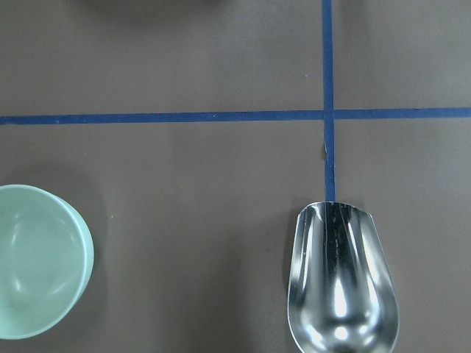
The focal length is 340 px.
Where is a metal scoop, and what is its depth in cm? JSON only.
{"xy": [342, 284], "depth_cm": 31.5}
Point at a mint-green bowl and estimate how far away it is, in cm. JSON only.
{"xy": [37, 272], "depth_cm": 34.8}
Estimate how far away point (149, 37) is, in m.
0.367
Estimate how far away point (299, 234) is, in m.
0.327
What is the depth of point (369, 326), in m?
0.306
